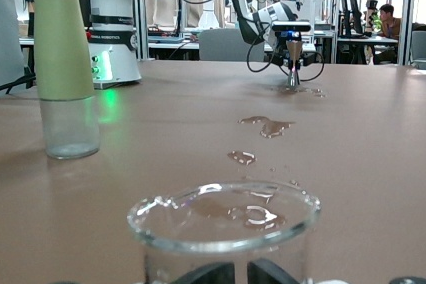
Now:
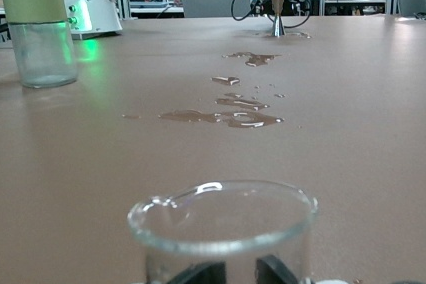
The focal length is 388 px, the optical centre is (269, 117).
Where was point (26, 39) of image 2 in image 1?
[54, 114]
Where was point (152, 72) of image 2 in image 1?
[170, 141]
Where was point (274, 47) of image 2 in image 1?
[288, 110]
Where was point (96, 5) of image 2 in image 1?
[118, 56]
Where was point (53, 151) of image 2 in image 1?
[78, 253]
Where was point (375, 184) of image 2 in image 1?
out of view
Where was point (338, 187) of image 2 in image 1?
out of view
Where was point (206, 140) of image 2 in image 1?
hidden
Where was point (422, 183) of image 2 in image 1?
out of view
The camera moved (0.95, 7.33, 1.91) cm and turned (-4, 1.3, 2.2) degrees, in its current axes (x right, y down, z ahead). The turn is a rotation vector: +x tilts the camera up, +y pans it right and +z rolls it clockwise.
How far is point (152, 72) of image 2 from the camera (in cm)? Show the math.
Same point in image 1: (170, 141)
Lens distortion: small
With the camera's turn undone = (170, 141) rotated by (4, -1.3, -2.2) degrees = (161, 118)
Disparity in y = 118 - 72 = 46 px
Pixels from centre = 118 - 117 = 1 px
Depth = (focal length * move down - pixels from centre * move ahead) / disparity = (388 * 7.33 - 1 * 1.91) / 46 = (2844.04 - 1.91) / 46 = 2842.13 / 46 = 61.8 cm
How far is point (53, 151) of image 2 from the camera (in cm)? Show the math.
Same point in image 1: (78, 253)
Lens distortion: small
With the camera's turn undone = (78, 253) rotated by (4, -1.3, -2.2) degrees = (76, 232)
Disparity in y = 232 - 151 = 81 px
Pixels from centre = 232 - 117 = 115 px
Depth = (focal length * move down - pixels from centre * move ahead) / disparity = (388 * 7.33 - 115 * 1.91) / 81 = (2844.04 - 219.65) / 81 = 2624.39 / 81 = 32.4 cm
